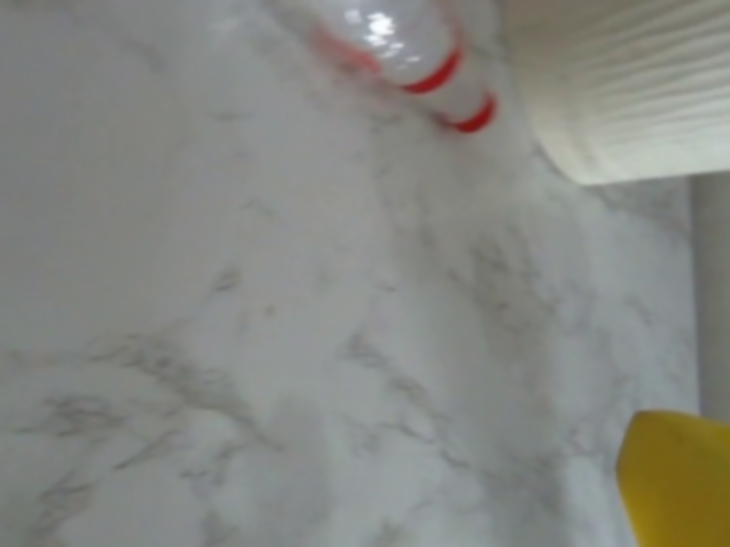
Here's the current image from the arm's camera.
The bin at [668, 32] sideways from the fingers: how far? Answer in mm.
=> right: 223 mm
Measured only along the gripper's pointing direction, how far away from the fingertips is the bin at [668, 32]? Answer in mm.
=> approx. 334 mm
